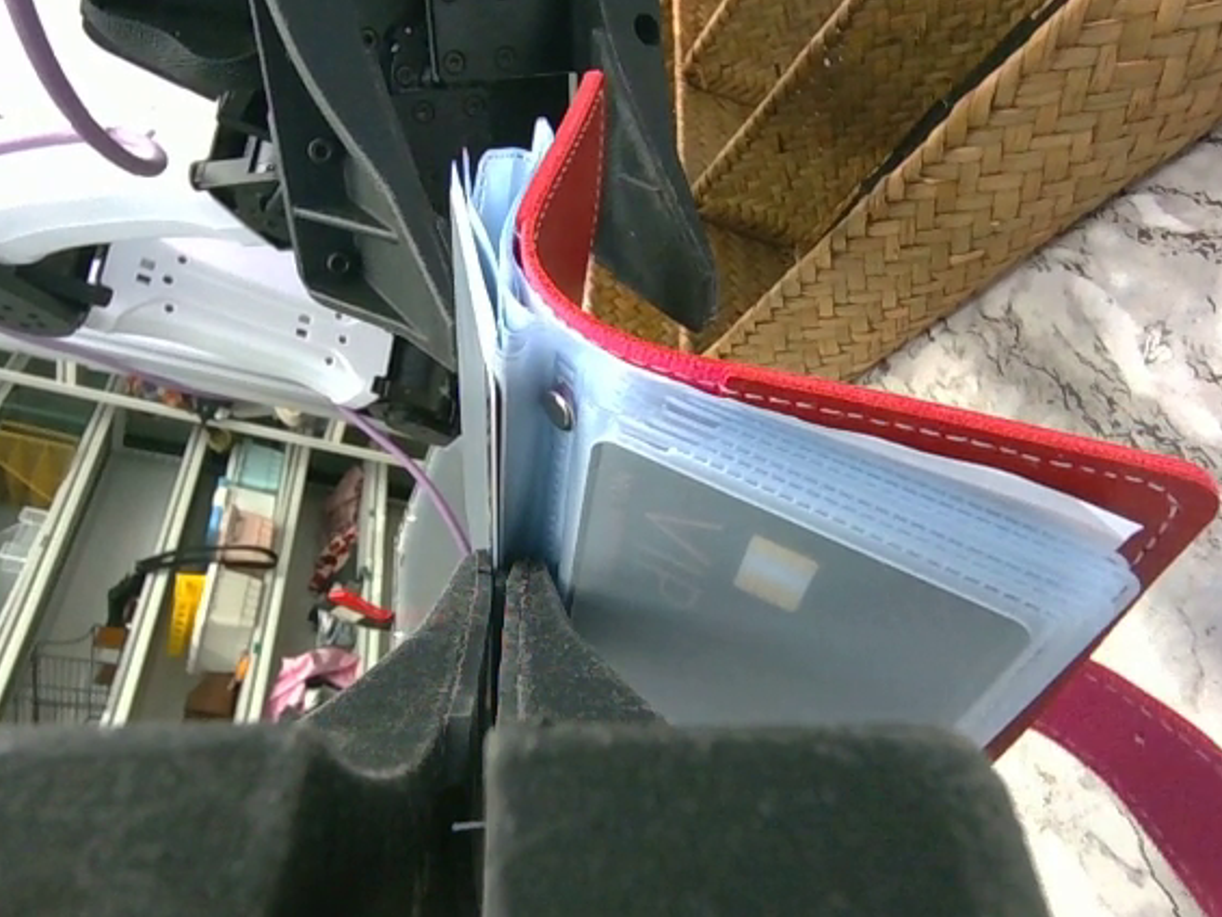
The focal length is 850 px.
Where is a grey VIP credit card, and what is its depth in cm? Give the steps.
Pixel: (727, 610)
Endpoints: (575, 552), (955, 720)
Span in the image = √((955 - 575)² + (720 - 552)²) = 415 px
Real span ≈ 5.9 cm
Distance = focal length · real span / span in the image = 850 · 5.9 / 415 = 12.1 cm
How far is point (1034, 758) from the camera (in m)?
0.227
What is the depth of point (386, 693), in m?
0.086
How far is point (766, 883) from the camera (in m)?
0.029
